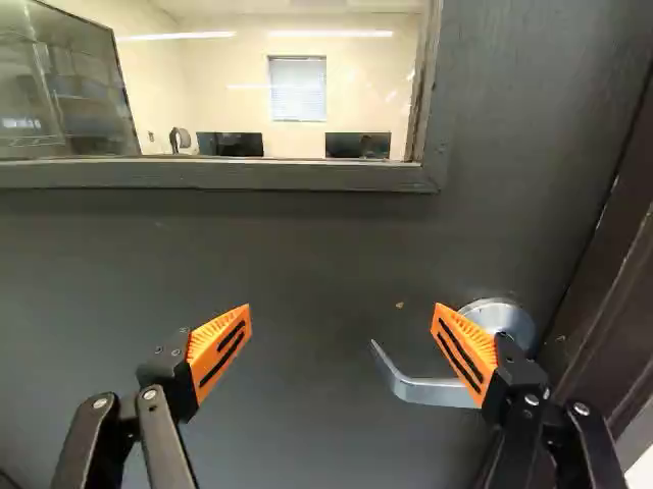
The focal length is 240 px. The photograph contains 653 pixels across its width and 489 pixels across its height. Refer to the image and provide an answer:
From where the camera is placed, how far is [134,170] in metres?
0.195

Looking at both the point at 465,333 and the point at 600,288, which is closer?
the point at 465,333

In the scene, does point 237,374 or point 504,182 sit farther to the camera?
point 237,374

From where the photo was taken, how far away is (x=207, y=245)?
223mm

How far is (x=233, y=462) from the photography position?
358 millimetres

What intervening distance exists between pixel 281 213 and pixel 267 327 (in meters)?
0.124

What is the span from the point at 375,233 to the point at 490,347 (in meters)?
0.117

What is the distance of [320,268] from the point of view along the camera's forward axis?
0.226m

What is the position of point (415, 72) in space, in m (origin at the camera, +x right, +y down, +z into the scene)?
(0.060, -0.136, 0.180)

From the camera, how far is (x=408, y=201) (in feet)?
0.655

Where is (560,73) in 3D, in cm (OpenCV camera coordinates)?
(15.6, -12.5, 16.1)

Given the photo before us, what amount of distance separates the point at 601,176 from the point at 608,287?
0.293ft

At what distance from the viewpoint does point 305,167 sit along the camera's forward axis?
18.6cm

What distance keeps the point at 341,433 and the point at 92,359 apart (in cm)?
32.4

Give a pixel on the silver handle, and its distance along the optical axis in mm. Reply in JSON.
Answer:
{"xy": [429, 391], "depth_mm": 195}

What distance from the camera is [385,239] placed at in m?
0.213

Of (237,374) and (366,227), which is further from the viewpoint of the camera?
(237,374)

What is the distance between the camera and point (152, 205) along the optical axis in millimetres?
211
